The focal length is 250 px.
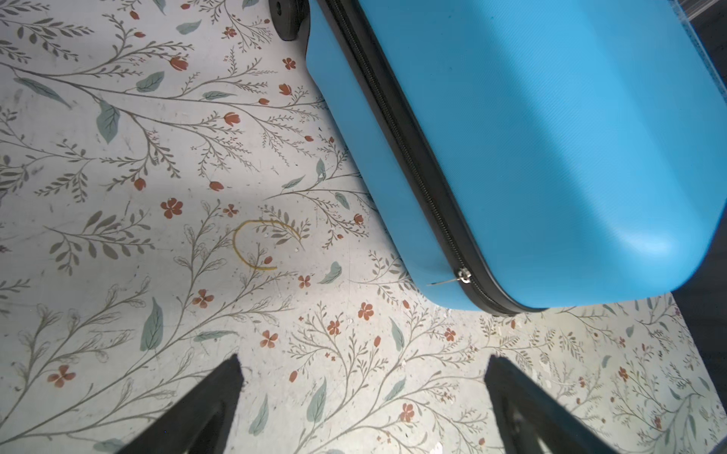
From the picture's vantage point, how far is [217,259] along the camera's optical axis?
224 mm

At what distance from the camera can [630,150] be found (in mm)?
122

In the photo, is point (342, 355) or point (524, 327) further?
point (524, 327)

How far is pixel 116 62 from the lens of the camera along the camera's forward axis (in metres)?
0.241

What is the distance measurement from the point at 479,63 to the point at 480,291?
0.143 metres

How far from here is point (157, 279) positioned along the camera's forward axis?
0.668 ft

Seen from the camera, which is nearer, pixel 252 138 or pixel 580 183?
pixel 580 183

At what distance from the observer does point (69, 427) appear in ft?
0.535

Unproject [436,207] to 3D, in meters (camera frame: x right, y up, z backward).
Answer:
(0.056, 0.014, -0.197)

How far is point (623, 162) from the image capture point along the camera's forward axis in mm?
121

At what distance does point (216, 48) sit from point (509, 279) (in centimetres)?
36.3

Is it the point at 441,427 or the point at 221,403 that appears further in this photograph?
the point at 441,427

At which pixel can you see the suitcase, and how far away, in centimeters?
(645, 243), 12.0 centimeters

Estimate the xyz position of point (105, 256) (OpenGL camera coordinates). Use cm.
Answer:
(-19.9, -2.1, -19.5)

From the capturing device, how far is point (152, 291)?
200 mm

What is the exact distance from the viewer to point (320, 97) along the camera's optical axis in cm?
32.1

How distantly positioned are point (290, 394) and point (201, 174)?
0.202m

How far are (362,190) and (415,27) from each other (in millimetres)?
165
